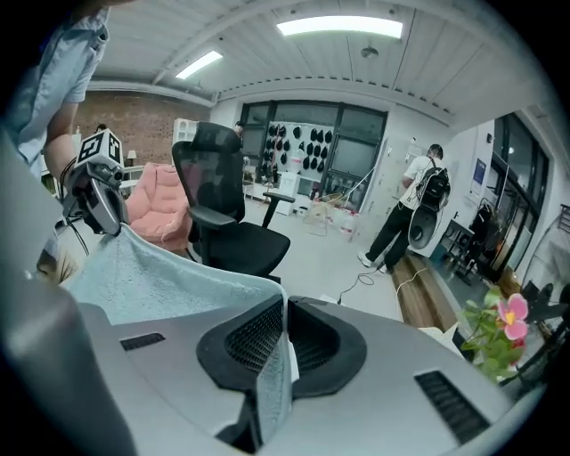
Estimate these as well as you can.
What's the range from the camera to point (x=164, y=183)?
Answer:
1.0 m
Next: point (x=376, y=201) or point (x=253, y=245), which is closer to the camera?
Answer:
point (x=253, y=245)
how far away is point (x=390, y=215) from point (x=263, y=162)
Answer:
3.0 m
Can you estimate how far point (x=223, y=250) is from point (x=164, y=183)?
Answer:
1.1 m
